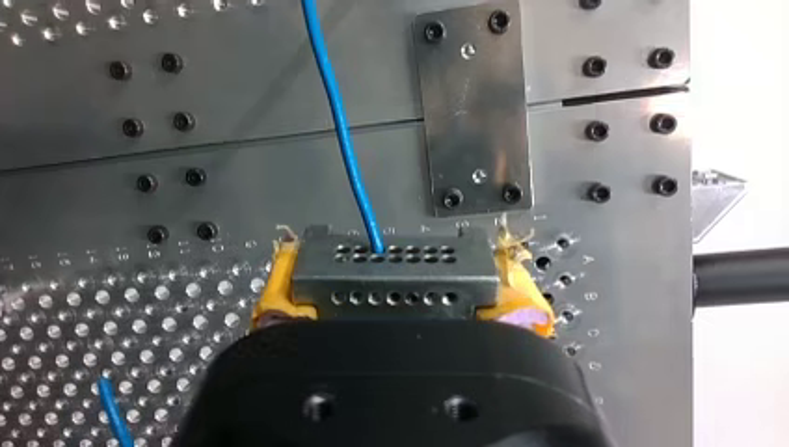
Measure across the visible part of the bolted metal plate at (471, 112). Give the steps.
True size ≈ 5.4 cm
Opposite edges: (421, 112), (525, 104)
Apparent size = √((525 - 421)² + (112 - 104)²) = 104 px
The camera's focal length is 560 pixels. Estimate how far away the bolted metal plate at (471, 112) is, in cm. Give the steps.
Depth = focal length · true size / apparent size = 560 · 5.4 / 104 = 29.1 cm
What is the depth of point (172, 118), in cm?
31.0
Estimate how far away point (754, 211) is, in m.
0.32
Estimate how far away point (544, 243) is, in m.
0.32
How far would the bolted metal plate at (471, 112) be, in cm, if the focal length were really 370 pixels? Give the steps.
Depth = focal length · true size / apparent size = 370 · 5.4 / 104 = 19.2 cm
